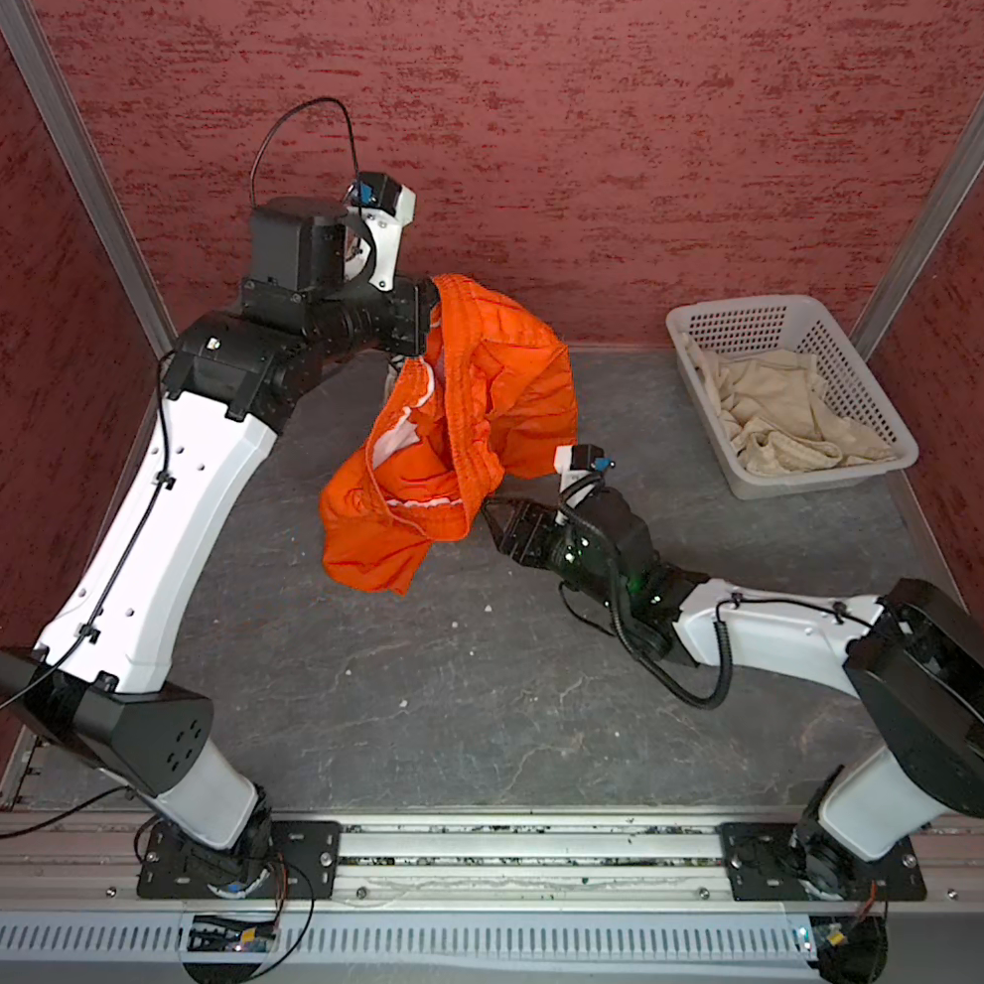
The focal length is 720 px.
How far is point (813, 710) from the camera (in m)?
0.86
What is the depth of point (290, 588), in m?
0.96
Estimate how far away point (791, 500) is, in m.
1.05
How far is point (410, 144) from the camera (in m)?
0.97
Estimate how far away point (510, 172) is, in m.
1.00
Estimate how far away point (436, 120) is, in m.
0.95
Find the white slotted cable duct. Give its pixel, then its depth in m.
(163, 941), 0.711 m
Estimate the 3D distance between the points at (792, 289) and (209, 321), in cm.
99.1
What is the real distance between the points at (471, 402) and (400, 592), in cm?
29.9
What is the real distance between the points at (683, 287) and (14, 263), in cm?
94.0
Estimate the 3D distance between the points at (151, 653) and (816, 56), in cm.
96.2
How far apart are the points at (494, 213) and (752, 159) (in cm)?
36.4
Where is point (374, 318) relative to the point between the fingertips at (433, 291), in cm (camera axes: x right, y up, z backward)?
-4.0, -4.2, 11.3
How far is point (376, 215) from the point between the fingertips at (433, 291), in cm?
12.8
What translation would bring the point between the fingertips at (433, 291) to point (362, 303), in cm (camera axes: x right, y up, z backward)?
-4.9, -3.1, 12.0
